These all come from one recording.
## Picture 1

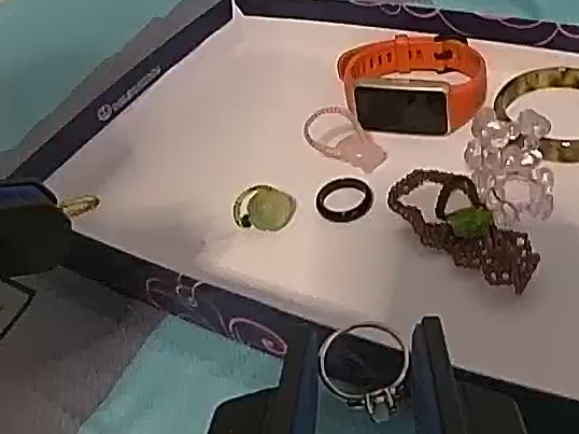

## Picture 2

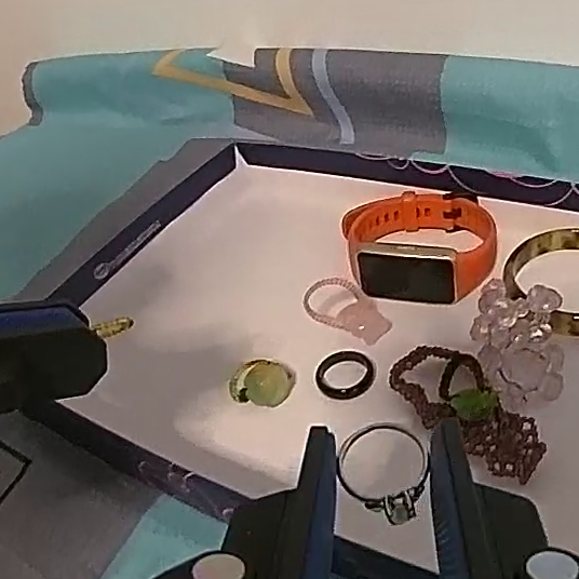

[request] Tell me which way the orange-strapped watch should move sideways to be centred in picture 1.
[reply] Left.
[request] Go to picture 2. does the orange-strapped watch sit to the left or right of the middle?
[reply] Right.
